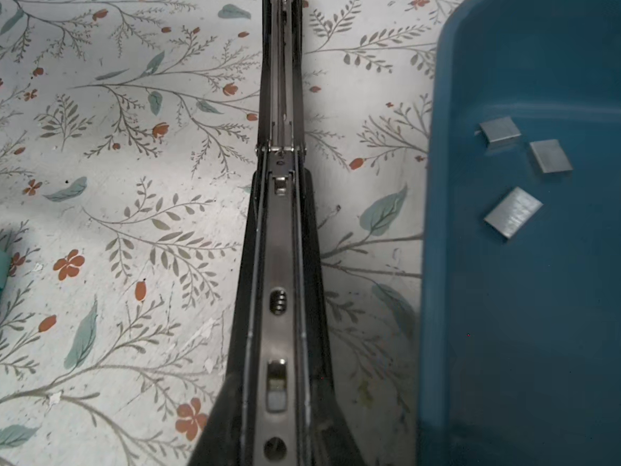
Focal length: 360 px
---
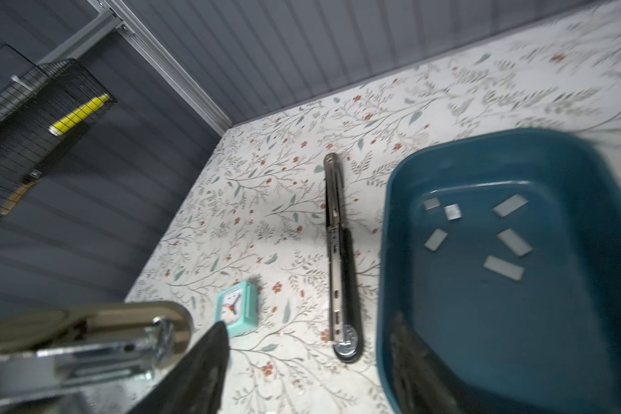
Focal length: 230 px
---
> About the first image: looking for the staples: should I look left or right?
right
